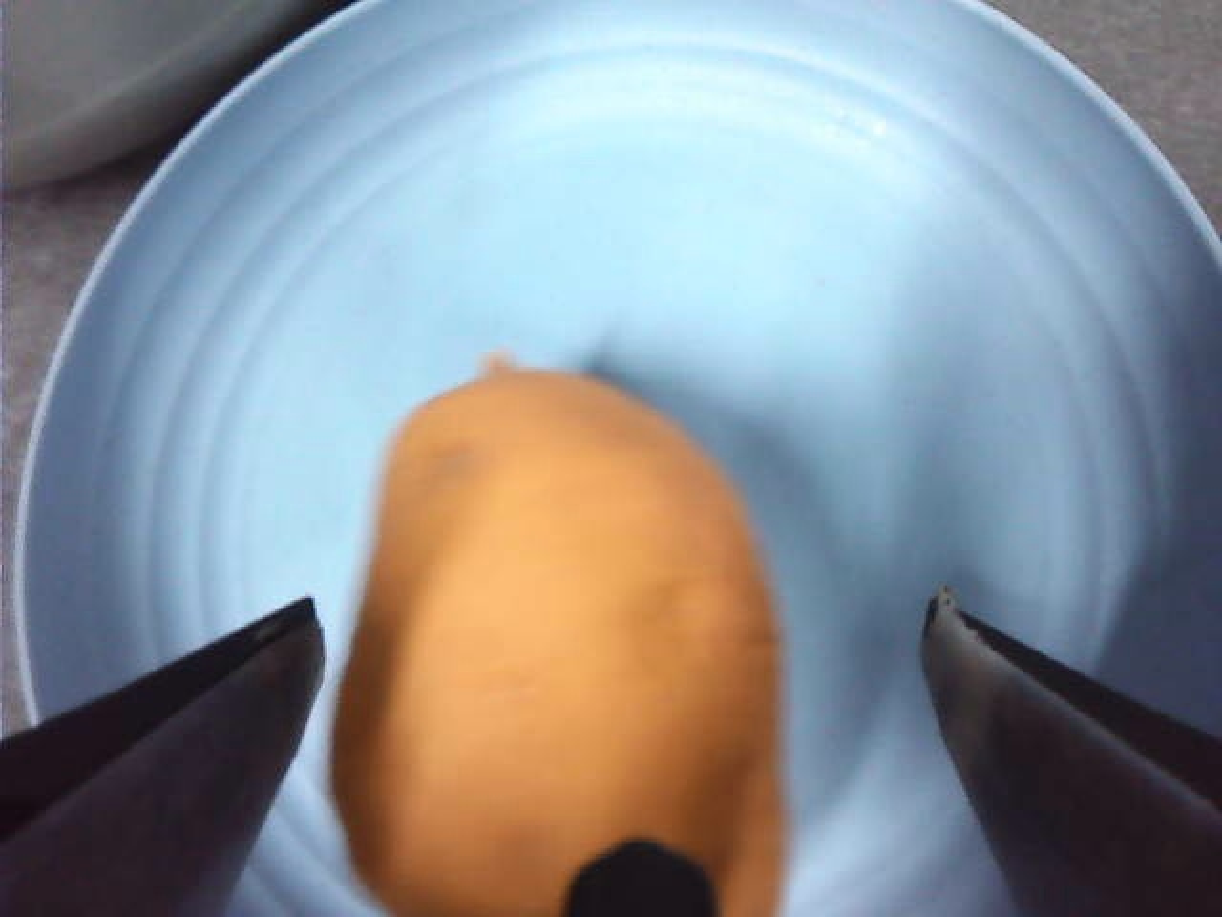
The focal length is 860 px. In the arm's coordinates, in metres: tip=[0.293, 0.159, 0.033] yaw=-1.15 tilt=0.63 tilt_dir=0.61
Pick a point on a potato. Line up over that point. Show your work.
Potato: pixel (564, 631)
Where the gripper would land: (625, 622)
Gap right in the picture ≈ -0.003 m
Gap up in the picture ≈ -0.003 m
Picture right, in the arm's axes = (cos(yaw), sin(yaw)) = (cos(-1.15), sin(-1.15)) = (0.408, -0.913)
Picture up, in the arm's axes = (-sin(yaw), cos(yaw)) = (0.913, 0.408)
Move = gap right × picture right + gap up × picture up = -0.003 × (0.408, -0.913) + (-0.003) × (0.913, 0.408) = (-0.004, 0.002) m
Target = tip + move = (0.293, 0.159) + (-0.004, 0.002) = (0.289, 0.161) m
Distance to move = √((-0.004)² + 0.002²) = 0.004 m
Lined up before moving (within 0.02 m)? 0.004 < 0.02, so yes
